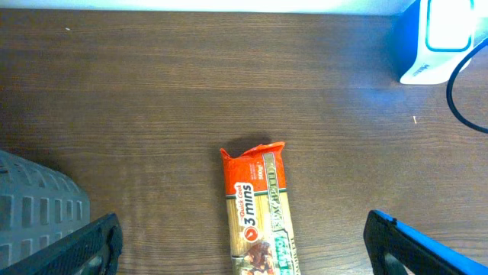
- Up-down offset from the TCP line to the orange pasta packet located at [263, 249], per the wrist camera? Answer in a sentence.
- To line the gripper up with the orange pasta packet in its own frame, it must move 19.0 centimetres down.
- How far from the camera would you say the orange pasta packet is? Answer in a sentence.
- In this image, the depth of the orange pasta packet is roughly 31.1 centimetres.
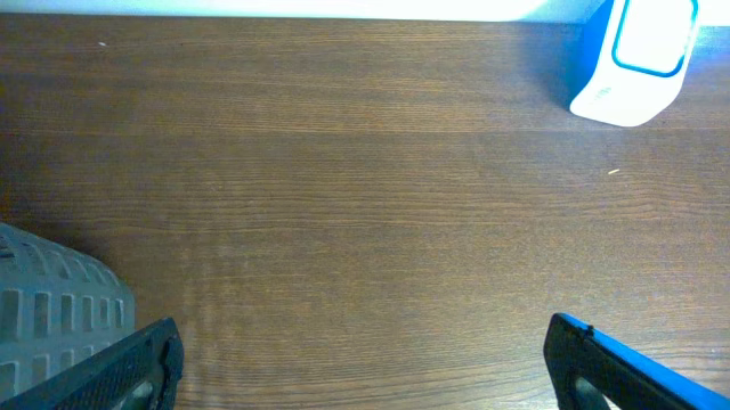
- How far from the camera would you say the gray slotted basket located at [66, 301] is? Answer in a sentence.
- In this image, the depth of the gray slotted basket is roughly 23.2 centimetres.
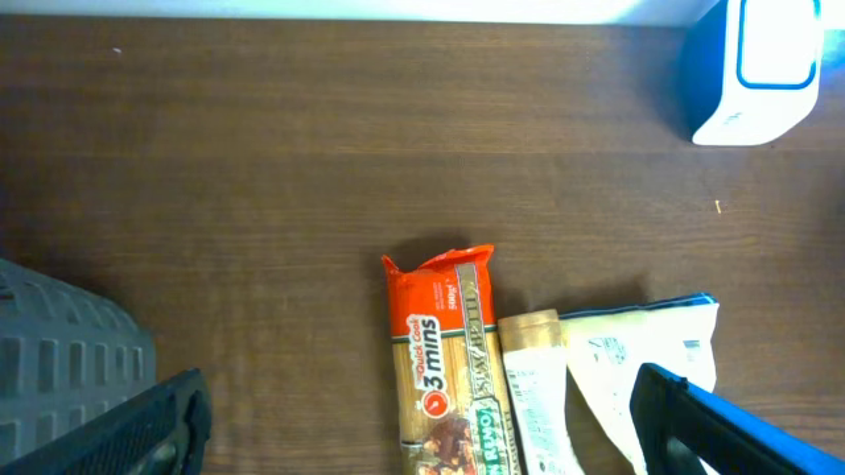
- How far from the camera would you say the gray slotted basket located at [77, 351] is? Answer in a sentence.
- In this image, the depth of the gray slotted basket is roughly 23.6 centimetres.
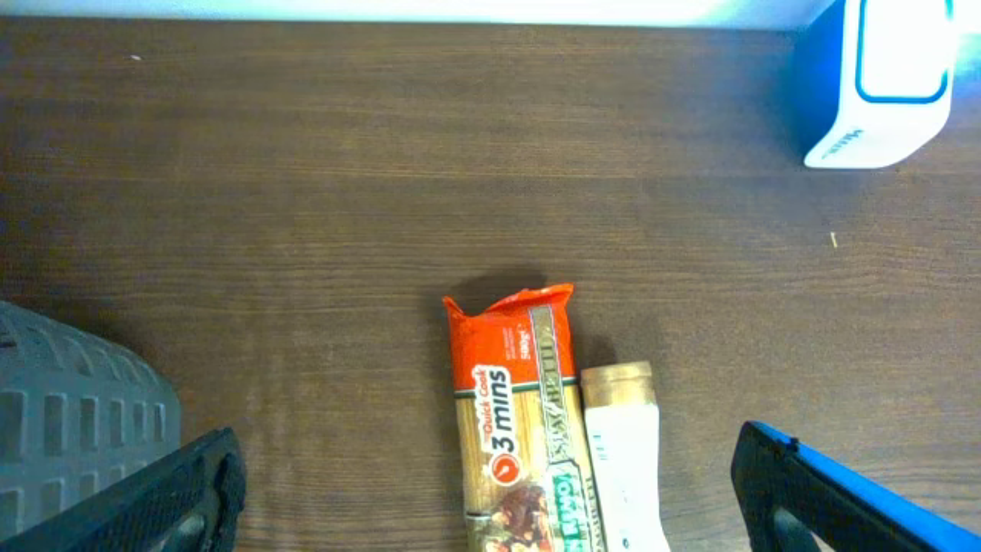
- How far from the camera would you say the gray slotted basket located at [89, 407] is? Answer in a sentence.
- In this image, the depth of the gray slotted basket is roughly 23.1 centimetres.
